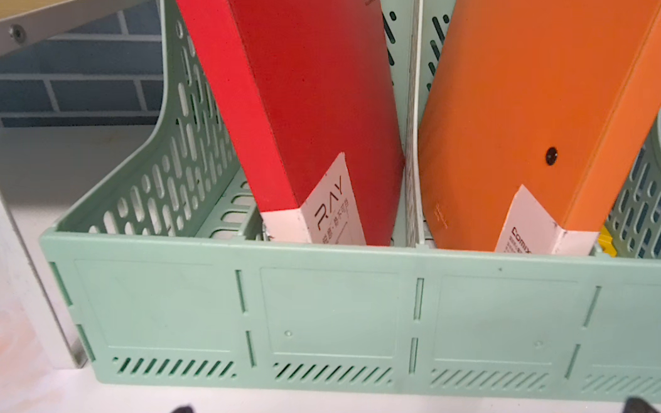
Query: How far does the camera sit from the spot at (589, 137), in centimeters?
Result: 16.0
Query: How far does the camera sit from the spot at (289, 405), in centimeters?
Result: 23.2
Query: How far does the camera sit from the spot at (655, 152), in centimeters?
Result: 24.5
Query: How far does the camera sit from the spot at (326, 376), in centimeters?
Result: 22.7
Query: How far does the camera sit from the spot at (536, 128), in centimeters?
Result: 19.8
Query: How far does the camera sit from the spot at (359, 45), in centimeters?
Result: 30.1
